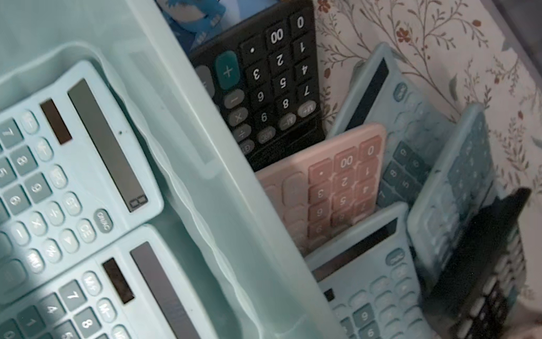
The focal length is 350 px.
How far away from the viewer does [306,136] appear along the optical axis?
1.068 feet

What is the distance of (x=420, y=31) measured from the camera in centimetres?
41.6

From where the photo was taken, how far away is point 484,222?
0.328 metres

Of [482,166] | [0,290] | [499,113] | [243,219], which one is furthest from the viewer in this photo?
[499,113]

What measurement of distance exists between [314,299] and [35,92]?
0.231 meters

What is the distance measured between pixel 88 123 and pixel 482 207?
33.5cm

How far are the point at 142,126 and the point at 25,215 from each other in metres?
0.104

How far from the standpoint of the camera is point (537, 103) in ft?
1.531

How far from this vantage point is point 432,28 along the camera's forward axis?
0.422 metres

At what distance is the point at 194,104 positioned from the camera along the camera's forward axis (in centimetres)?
16.1

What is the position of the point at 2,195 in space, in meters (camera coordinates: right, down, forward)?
(-0.191, 0.016, 0.222)

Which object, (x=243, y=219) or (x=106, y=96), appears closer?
(x=243, y=219)

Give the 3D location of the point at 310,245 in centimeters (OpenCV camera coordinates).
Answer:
(2.9, 5.6, 28.3)

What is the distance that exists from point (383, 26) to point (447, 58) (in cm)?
8.1

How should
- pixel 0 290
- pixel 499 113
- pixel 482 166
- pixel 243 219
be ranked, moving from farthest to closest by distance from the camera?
pixel 499 113 → pixel 482 166 → pixel 0 290 → pixel 243 219

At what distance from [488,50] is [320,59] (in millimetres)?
207

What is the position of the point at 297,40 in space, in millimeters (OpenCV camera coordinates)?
(16, -86, 272)

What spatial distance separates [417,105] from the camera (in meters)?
0.373

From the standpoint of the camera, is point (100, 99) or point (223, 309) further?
point (223, 309)

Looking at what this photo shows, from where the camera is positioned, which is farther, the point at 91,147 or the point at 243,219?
the point at 91,147

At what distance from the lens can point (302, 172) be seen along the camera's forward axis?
246 millimetres

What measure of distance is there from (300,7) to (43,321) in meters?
0.278

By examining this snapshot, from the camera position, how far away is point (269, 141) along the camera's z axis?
29.7cm
